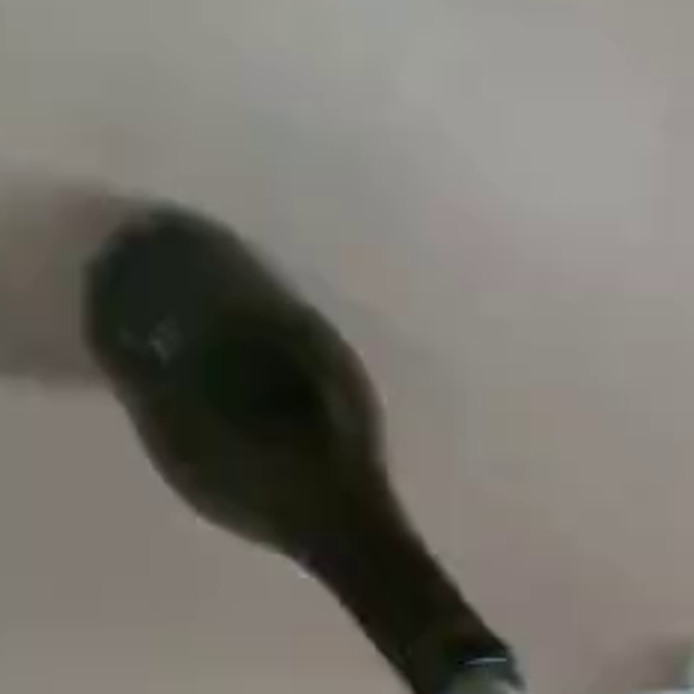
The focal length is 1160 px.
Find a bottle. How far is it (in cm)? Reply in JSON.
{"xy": [254, 406], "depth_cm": 39.5}
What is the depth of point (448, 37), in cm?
53.1
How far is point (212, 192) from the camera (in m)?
0.51
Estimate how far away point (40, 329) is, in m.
0.50
